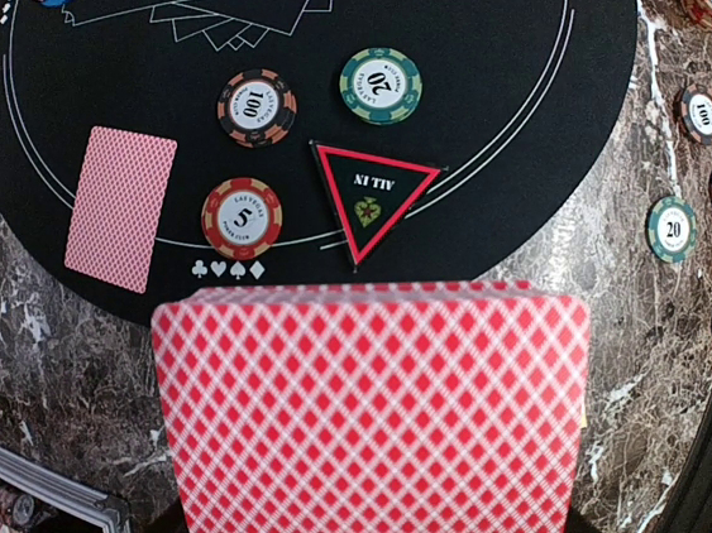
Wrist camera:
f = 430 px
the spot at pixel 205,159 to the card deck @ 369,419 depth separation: 163 mm.
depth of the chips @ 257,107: 208 mm.
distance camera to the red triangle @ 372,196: 206 mm.
